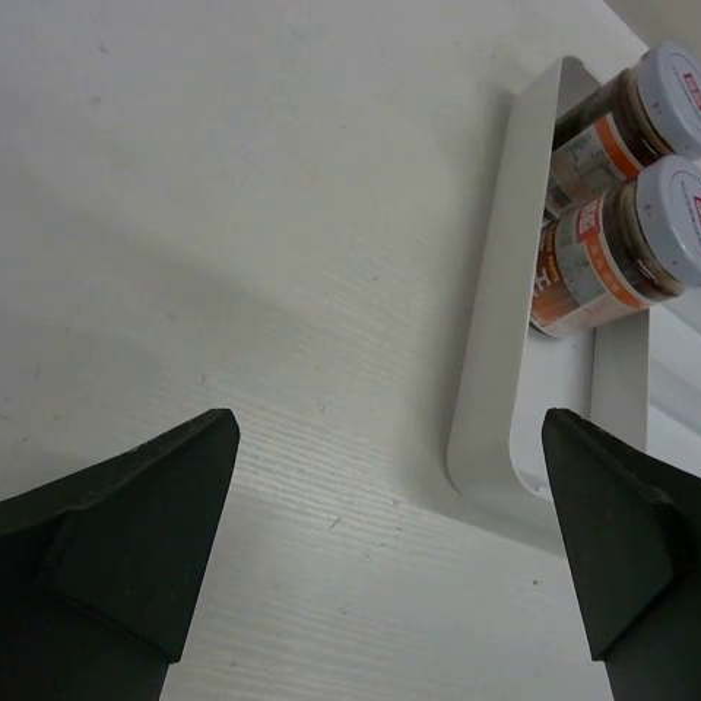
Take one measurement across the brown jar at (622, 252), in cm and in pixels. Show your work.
True size ≈ 5.7 cm
Endpoints: (601, 195), (644, 308)
Size in the image = √((644 - 601)² + (308 - 195)²) = 121 px
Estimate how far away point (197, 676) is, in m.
0.180
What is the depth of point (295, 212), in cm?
24.9
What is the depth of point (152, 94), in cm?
22.6
